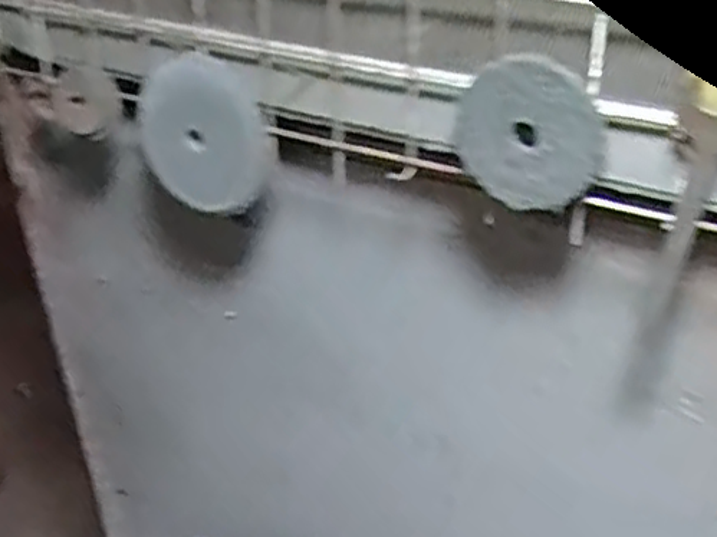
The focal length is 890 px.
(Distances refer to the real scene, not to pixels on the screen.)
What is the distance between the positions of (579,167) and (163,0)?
0.312 metres

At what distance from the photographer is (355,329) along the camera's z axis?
731 mm

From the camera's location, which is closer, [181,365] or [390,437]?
[390,437]

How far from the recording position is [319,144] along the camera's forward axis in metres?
0.584

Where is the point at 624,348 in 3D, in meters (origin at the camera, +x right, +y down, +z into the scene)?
(0.180, 0.054, 0.598)

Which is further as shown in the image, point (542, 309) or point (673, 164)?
point (542, 309)

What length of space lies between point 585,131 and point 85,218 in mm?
499

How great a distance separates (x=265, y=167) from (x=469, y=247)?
153 millimetres

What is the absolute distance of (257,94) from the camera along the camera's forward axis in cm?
58.4

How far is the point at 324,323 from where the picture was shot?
74.2 centimetres

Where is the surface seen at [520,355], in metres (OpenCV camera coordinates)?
(0.120, 0.064, 0.656)

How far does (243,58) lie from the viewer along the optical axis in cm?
60.1

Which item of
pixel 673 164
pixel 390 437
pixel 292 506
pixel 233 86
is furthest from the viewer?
pixel 292 506

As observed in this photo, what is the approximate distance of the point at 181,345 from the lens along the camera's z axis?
83.9cm

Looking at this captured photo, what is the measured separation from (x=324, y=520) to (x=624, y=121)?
507 millimetres

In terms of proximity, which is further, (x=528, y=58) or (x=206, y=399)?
(x=206, y=399)

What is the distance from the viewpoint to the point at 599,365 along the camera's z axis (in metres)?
0.616

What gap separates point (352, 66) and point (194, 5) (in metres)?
0.124

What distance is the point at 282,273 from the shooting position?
0.728 m

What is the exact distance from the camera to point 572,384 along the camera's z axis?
0.639 m

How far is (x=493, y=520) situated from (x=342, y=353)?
0.188m

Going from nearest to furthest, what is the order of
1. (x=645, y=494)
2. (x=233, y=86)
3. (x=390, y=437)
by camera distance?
1. (x=233, y=86)
2. (x=645, y=494)
3. (x=390, y=437)

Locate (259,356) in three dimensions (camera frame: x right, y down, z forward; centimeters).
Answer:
(-8.9, 7.9, 80.2)
